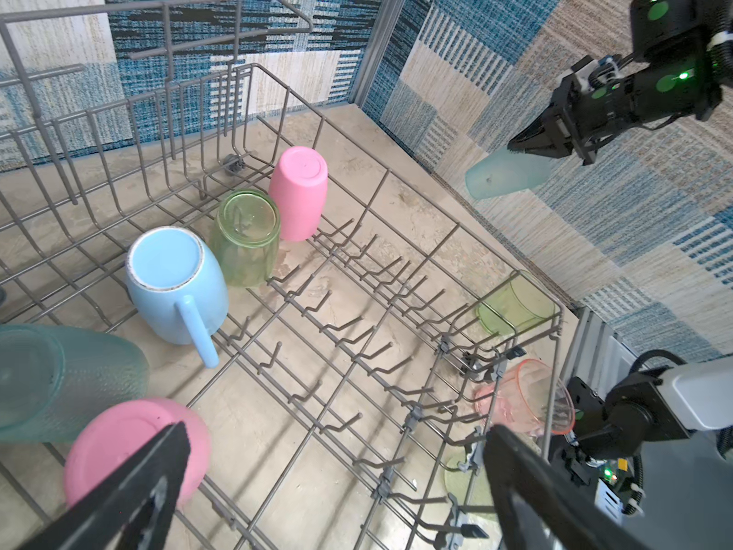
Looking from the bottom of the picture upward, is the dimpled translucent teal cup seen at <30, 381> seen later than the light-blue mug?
No.

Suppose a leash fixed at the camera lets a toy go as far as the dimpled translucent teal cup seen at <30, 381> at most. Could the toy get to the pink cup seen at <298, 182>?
No.

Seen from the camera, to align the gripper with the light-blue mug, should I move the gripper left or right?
Left.

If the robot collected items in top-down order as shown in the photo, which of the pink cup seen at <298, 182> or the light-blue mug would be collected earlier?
The pink cup.

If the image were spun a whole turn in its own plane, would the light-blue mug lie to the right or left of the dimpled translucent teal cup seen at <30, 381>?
Right.

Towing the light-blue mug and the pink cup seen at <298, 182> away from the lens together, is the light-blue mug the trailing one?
Yes.

